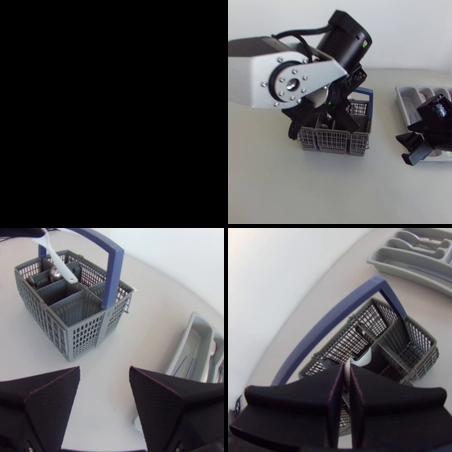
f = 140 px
**Question:** Range to the organizer at pixel x=425, y=259?
(1) 0.548 m (2) 0.297 m
**Answer:** (2)

**Question:** Range to the spot at x=245, y=279?
(1) 0.298 m (2) 0.195 m (3) 0.127 m (4) 0.457 m
**Answer:** (4)

**Question:** Range to the spot at x=417, y=342?
(1) 0.441 m (2) 0.236 m
**Answer:** (2)

**Question:** Range to the spot at x=363, y=381?
(1) 0.126 m (2) 0.034 m (3) 0.065 m
**Answer:** (3)

**Question:** Range to the basket at pixel x=382, y=340?
(1) 0.216 m (2) 0.125 m
**Answer:** (1)

**Question:** Range to the spot at x=396, y=343?
(1) 0.247 m (2) 0.120 m
**Answer:** (1)

**Question:** Let me know the depth of the spot at x=400, y=281.
(1) 0.172 m (2) 0.373 m
**Answer:** (2)

